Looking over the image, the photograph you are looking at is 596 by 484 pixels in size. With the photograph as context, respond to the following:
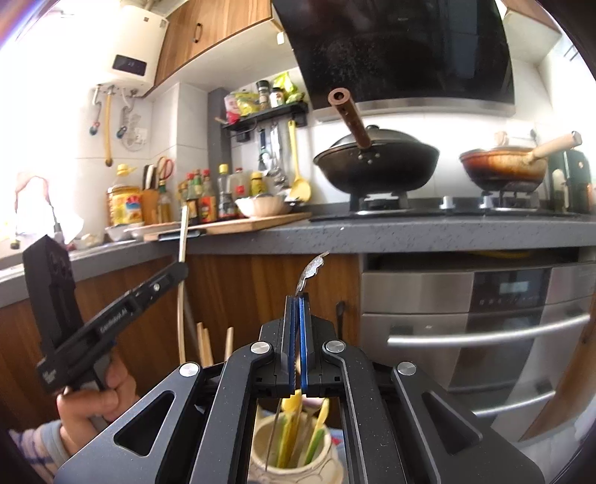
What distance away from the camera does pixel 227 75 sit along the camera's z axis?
33.94 inches

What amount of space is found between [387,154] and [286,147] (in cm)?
62.2

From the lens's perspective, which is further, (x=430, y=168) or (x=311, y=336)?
(x=430, y=168)

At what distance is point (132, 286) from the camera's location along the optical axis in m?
0.433

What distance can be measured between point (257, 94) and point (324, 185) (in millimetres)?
550

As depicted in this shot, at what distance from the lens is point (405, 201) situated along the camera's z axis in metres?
0.535

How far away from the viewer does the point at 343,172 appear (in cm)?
52.4

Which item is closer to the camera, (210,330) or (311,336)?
(311,336)

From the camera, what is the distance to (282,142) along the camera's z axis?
0.948 m

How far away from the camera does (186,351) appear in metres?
0.561

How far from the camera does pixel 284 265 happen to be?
1.416ft

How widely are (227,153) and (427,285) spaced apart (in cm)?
106.9

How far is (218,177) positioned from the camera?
2.879 ft

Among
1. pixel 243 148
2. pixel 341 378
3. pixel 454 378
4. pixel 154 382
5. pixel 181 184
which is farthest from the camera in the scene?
pixel 243 148

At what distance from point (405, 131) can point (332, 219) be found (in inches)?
25.34

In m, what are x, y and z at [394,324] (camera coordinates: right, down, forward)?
(0.170, 0.138, 0.366)

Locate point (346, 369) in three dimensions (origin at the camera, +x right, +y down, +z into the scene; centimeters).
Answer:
(1.6, 4.1, 6.6)
